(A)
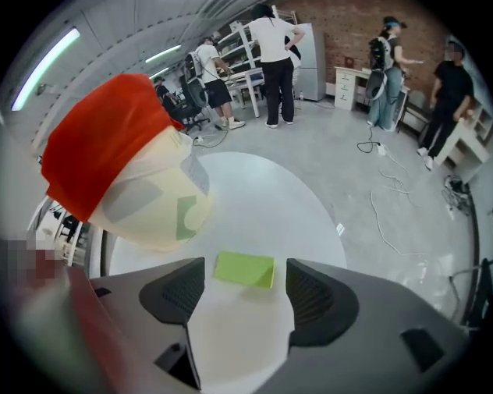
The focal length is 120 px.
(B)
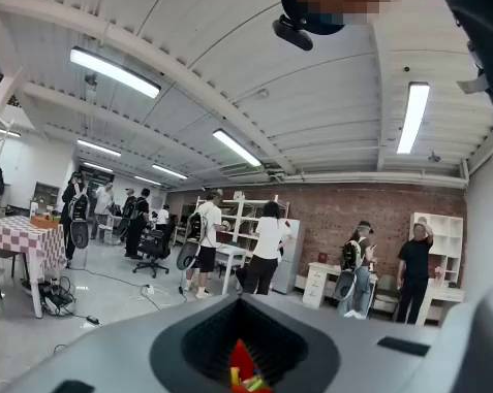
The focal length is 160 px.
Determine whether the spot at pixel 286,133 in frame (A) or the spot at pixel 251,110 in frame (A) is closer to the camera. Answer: The spot at pixel 286,133 in frame (A).
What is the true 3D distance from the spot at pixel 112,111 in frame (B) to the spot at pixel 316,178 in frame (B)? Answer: 4.22 m.
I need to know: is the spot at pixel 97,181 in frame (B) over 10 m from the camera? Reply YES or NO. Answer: NO.
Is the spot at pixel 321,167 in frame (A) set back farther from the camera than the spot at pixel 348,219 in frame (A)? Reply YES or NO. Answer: YES.
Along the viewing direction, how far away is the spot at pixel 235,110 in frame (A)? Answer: 2.35 m.
